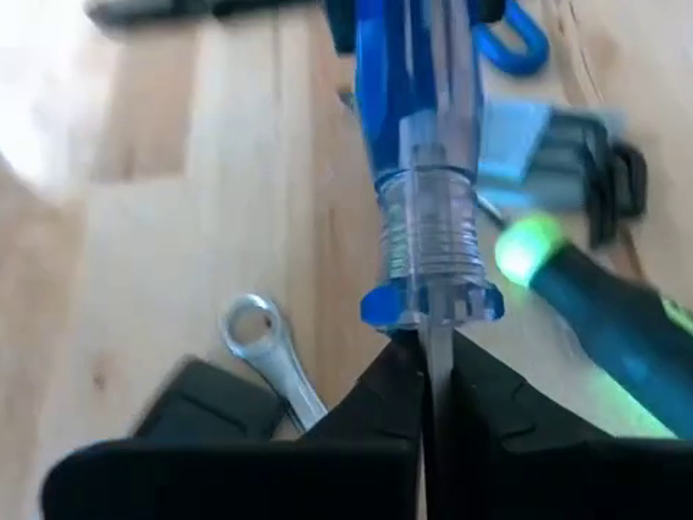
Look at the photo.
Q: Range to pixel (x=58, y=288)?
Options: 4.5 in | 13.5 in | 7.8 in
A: 7.8 in
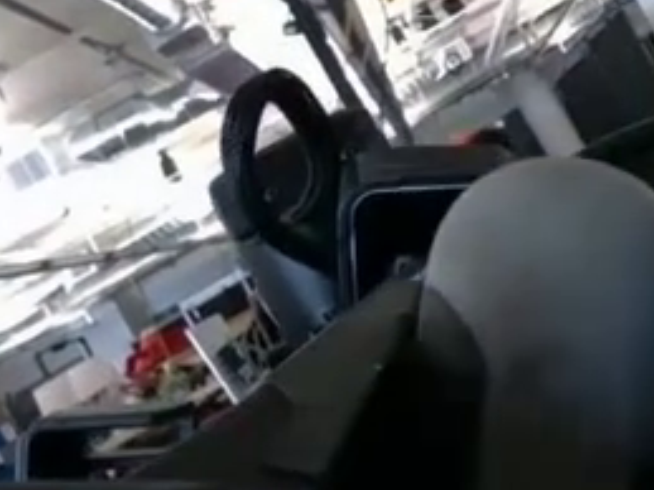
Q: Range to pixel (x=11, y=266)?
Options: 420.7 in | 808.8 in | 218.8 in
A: 218.8 in
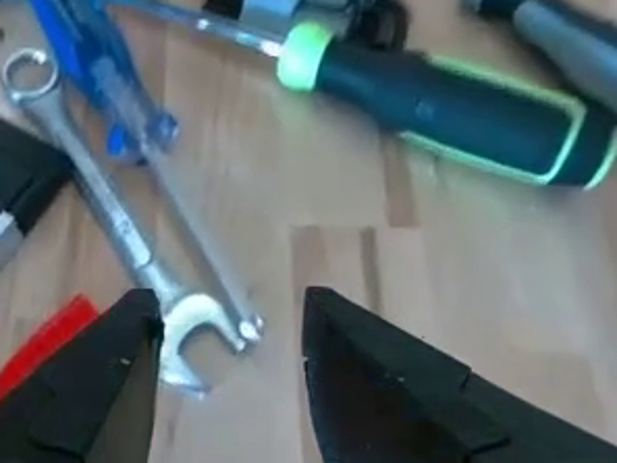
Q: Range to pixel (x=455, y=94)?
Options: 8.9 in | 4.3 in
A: 8.9 in
